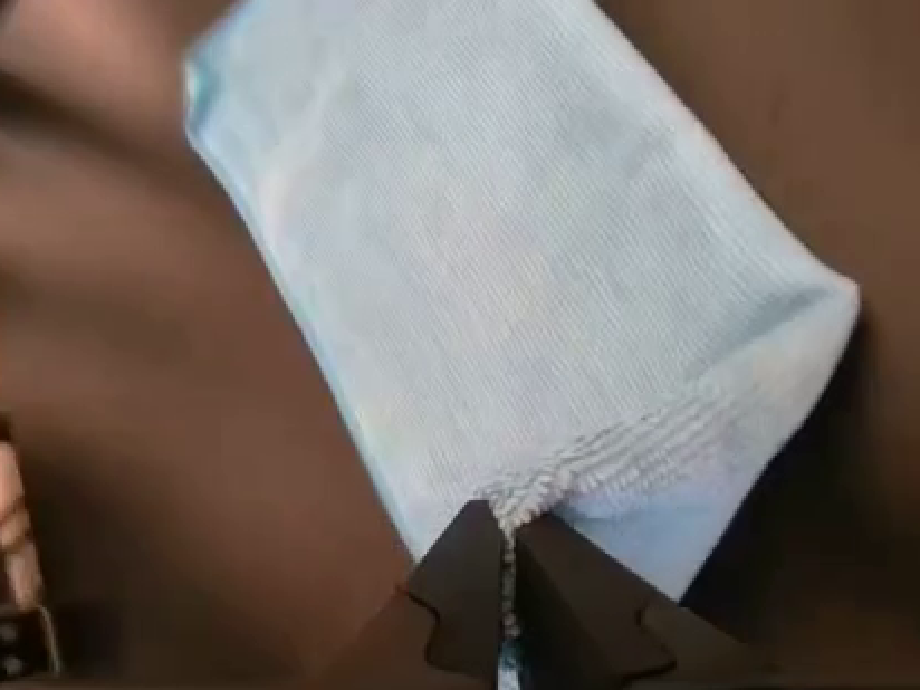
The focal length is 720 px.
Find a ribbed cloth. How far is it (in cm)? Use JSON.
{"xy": [572, 315], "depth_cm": 20.8}
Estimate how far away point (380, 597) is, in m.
0.259
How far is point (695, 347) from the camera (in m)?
0.184
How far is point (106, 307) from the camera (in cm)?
38.1
